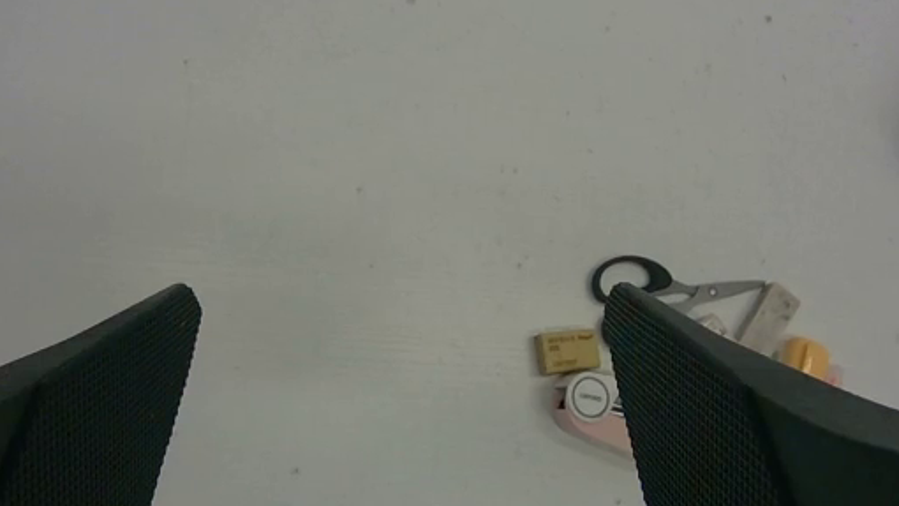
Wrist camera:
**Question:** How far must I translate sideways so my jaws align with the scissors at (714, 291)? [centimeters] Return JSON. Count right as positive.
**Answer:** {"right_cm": 18.3}

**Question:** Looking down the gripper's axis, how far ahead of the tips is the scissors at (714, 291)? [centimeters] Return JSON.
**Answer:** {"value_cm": 16.2}

